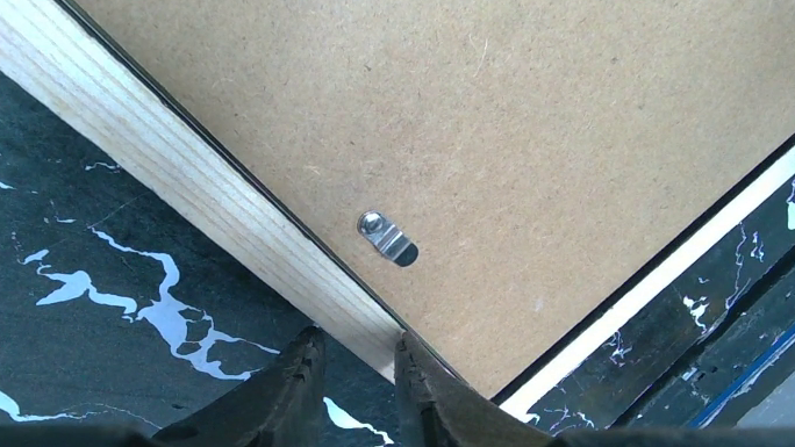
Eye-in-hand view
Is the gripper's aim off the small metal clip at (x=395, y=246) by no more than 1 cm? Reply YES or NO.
NO

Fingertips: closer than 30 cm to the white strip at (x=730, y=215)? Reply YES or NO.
YES

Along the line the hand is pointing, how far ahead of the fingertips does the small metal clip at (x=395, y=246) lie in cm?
about 1.5 cm

